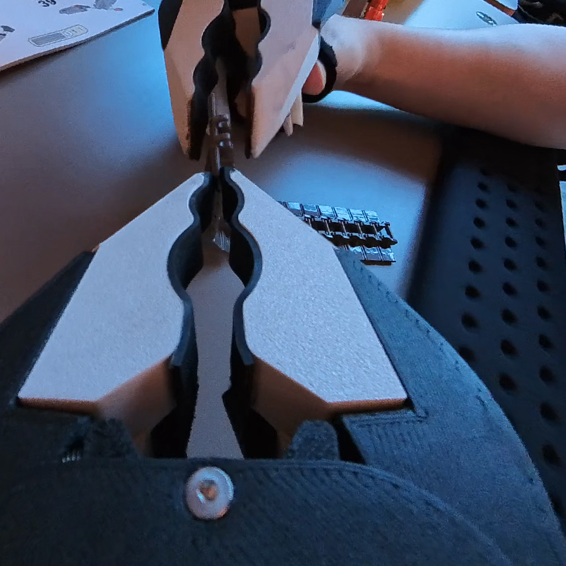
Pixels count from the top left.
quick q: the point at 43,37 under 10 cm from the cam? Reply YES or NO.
NO
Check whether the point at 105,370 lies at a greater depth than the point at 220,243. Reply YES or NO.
NO
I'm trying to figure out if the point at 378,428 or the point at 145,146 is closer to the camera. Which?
point at 378,428
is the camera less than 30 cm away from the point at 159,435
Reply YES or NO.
YES
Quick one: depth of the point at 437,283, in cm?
25.5
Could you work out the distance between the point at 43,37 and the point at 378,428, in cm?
28.6
